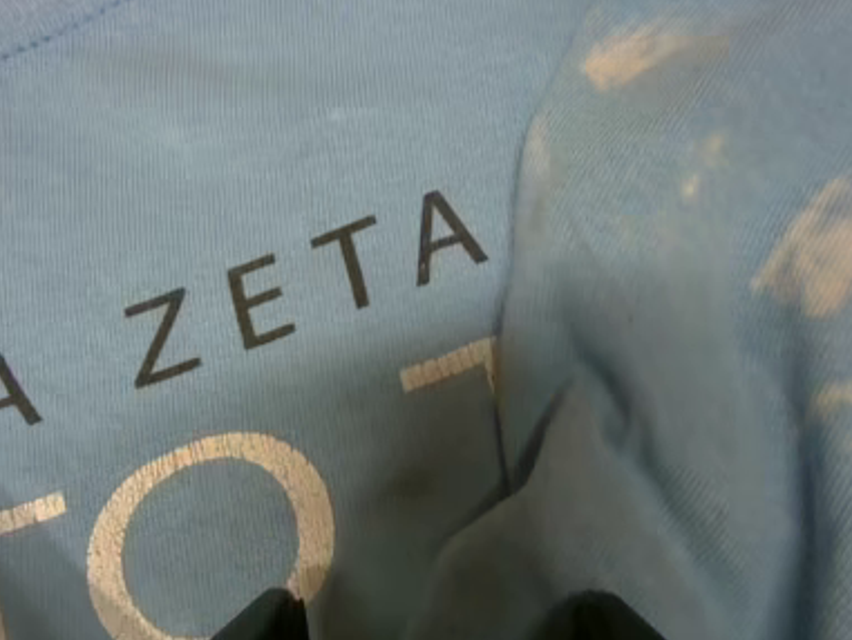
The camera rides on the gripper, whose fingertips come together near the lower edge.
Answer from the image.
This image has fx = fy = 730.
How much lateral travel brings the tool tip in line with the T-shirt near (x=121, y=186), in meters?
Estimate: 0.055m left.
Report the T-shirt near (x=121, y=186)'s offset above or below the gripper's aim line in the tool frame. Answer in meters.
The gripper should go 0.047m up.
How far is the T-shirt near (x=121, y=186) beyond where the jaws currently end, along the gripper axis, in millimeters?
Roughly 54mm.
